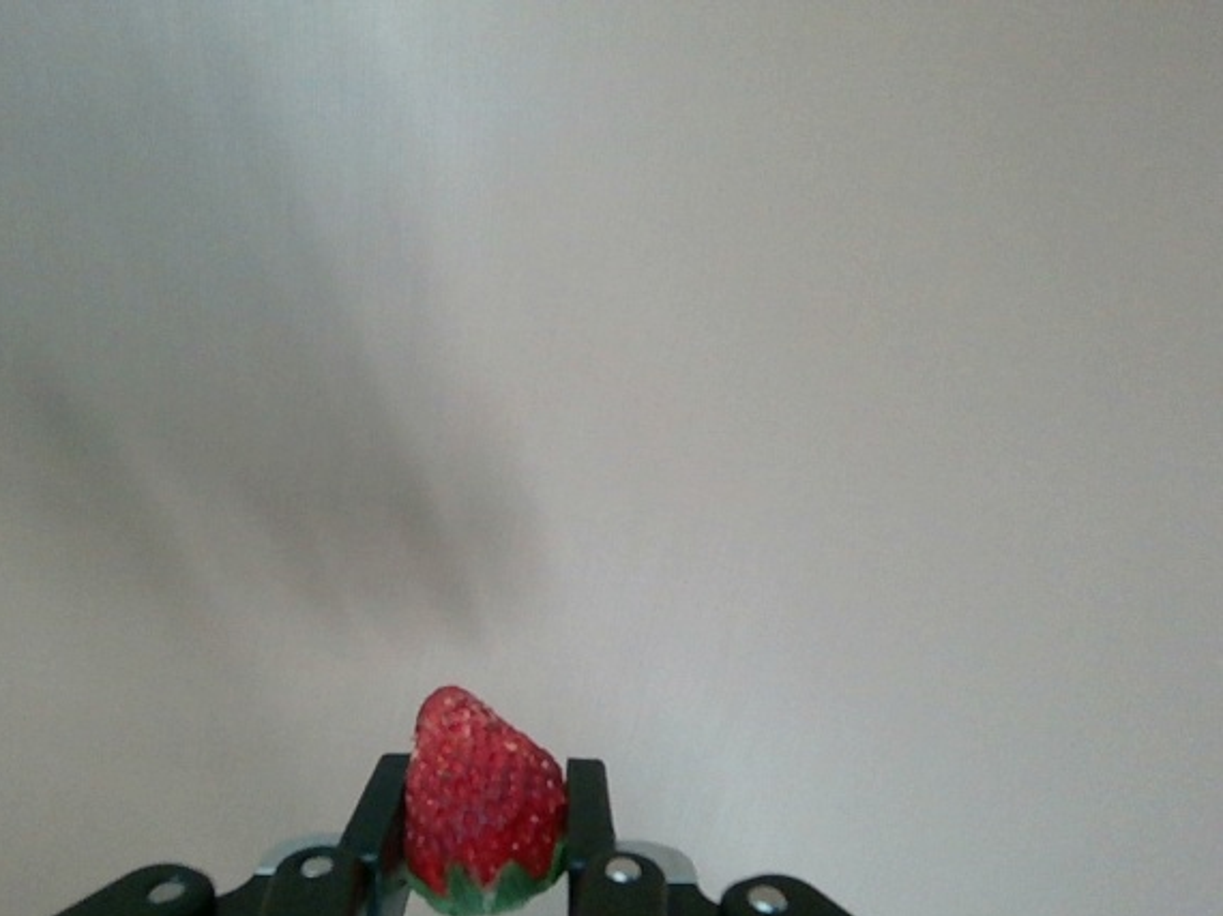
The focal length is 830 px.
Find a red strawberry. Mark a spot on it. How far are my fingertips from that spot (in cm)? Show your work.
Where the fingertips would meet: at (491, 838), depth ≈ 16.4 cm
Red strawberry: at (485, 803), depth ≈ 13.0 cm
Forward = object depth − fingertip depth = 13.0 − 16.4 = -3.4 cm
Right of the fingertips ≈ 0.1 cm
Down from the fingertips ≈ -1.8 cm
Distance = √(forward² + right² + down²) = √((-3.4)² + 0.1² + (-1.8)²) = 3.8 cm
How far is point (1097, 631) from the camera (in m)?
0.253
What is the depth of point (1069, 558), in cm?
24.9
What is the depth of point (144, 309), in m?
0.216
